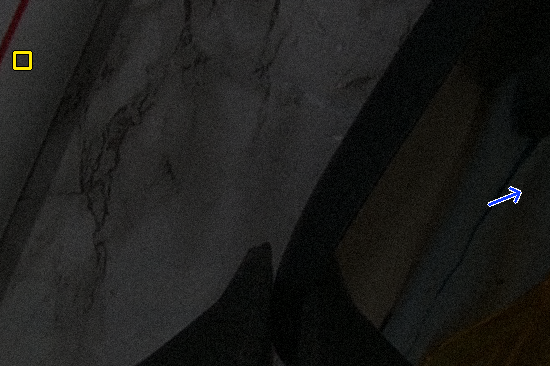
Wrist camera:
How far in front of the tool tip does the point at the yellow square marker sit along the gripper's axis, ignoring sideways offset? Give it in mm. 54 millimetres.
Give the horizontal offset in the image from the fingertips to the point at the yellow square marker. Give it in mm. Left by 74 millimetres.
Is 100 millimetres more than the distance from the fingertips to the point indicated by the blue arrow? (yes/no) Yes.
